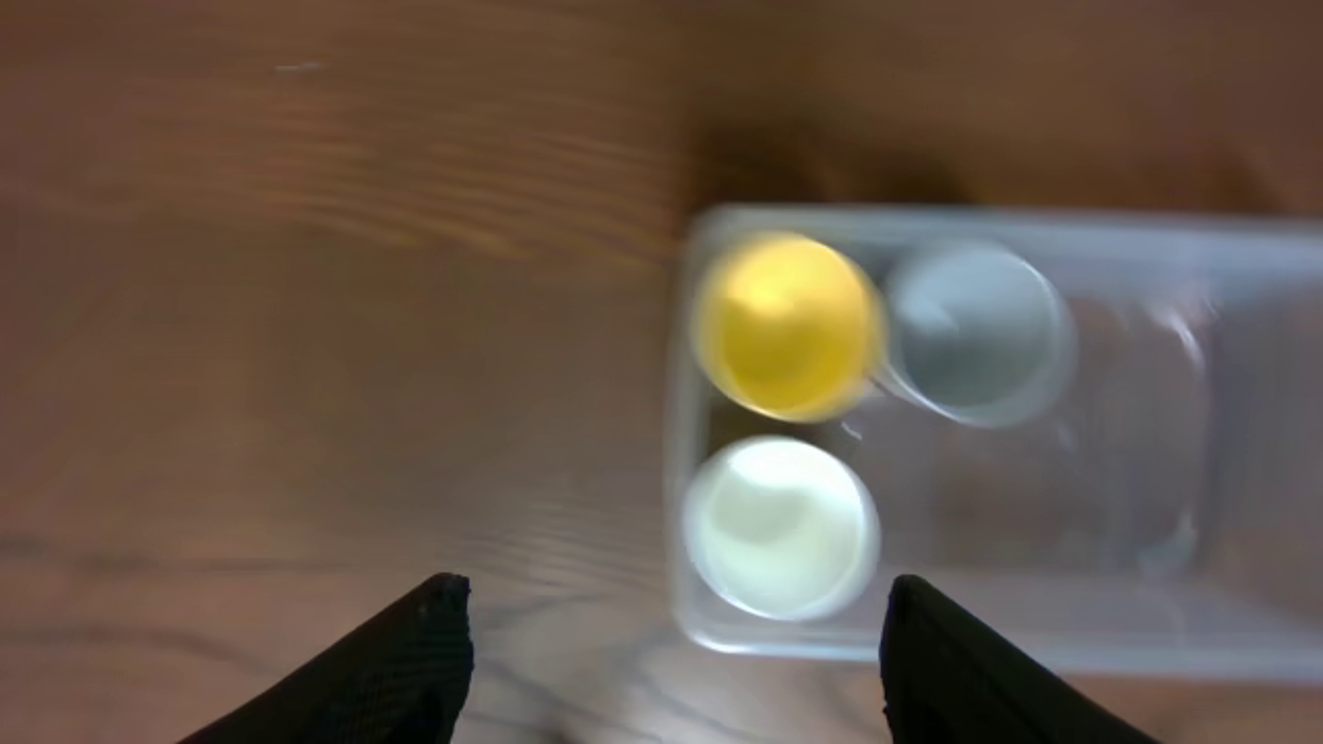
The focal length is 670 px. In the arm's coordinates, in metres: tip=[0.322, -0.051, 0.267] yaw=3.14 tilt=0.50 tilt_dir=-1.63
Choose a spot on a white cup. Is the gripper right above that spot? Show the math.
White cup: pixel (782, 536)
Where the gripper would land: (650, 453)
Offset right in the image ≈ 0.056 m
Offset up in the image ≈ -0.029 m
Image right, in the arm's axes = (cos(yaw), sin(yaw)) = (cos(3.14), sin(3.14)) = (-1.000, 0.002)
Image up, in the arm's axes = (-sin(yaw), cos(yaw)) = (-0.002, -1.000)
Move = offset right * image right + offset up * image up = 0.056 * (-1.000, 0.002) + (-0.029) * (-0.002, -1.000) = (-0.056, 0.029) m
Goal = tip + move = (0.322, -0.051) + (-0.056, 0.029) = (0.266, -0.022) m
Distance to move = sqrt((-0.056)^2 + 0.029^2) = 0.063 m
Lined up (within 0.02 m)? 0.063 >= 0.02, so no
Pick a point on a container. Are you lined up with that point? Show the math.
Container: pixel (1113, 519)
Where the gripper would land: (650, 453)
Offset right in the image ≈ 0.261 m
Offset up in the image ≈ -0.037 m
Image right, in the arm's axes = (cos(yaw), sin(yaw)) = (cos(3.14), sin(3.14)) = (-1.000, 0.002)
Image up, in the arm's axes = (-sin(yaw), cos(yaw)) = (-0.002, -1.000)
Move = offset right * image right + offset up * image up = 0.261 * (-1.000, 0.002) + (-0.037) * (-0.002, -1.000) = (-0.261, 0.038) m
Goal = tip + move = (0.322, -0.051) + (-0.261, 0.038) = (0.061, -0.013) m
Distance to move = sqrt((-0.261)^2 + 0.038^2) = 0.264 m
Lined up (within 0.02 m)? 0.264 >= 0.02, so no
